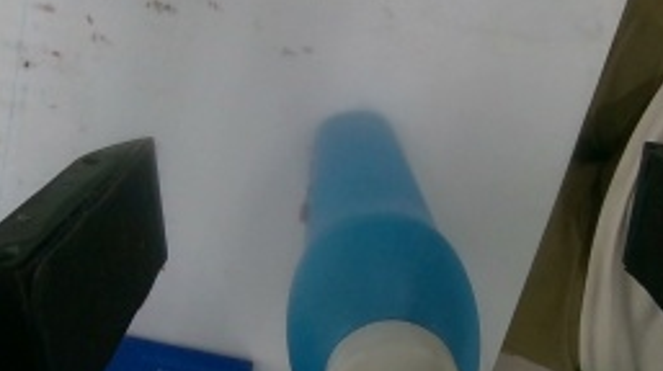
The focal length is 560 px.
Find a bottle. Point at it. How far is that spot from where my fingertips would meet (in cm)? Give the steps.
Where the fingertips would meet: pixel (389, 162), depth ≈ 11.2 cm
Bottle: pixel (380, 297), depth ≈ 13.6 cm
Forward = object depth - fingertip depth = 13.6 - 11.2 = 2.4 cm
Right of the fingertips ≈ 0.0 cm
Down from the fingertips ≈ 3.5 cm
Straight-line distance = √(forward² + right² + down²) = √(2.4² + 0.0² + 3.5²) = 4.2 cm
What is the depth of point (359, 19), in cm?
28.8
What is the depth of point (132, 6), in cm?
28.5
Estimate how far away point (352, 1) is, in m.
0.286
